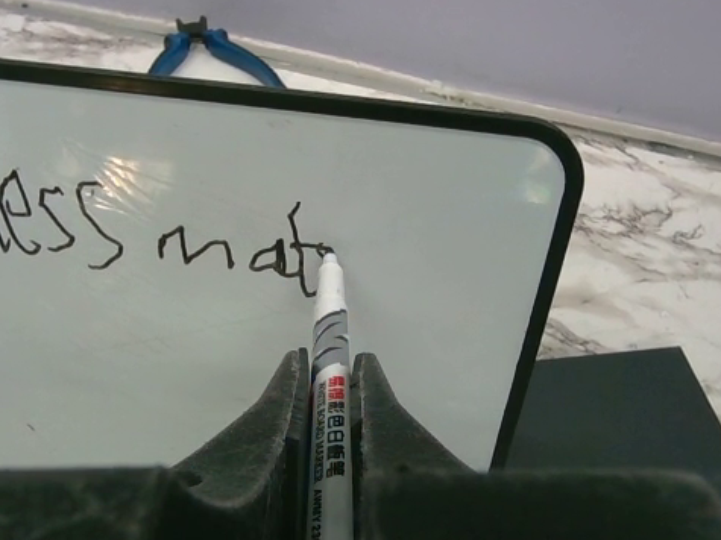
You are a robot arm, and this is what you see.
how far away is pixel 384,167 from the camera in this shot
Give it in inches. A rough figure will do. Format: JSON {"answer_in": 7}
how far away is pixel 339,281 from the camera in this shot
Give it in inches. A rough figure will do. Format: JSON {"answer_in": 7}
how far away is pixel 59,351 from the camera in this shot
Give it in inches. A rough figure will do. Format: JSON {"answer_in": 9}
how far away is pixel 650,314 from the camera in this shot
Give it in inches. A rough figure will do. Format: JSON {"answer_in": 16}
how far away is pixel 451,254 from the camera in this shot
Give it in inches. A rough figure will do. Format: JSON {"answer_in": 8}
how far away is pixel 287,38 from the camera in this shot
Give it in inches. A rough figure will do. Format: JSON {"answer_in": 23}
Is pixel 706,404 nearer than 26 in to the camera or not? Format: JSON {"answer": true}
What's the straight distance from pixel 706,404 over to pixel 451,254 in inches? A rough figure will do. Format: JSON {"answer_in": 9}
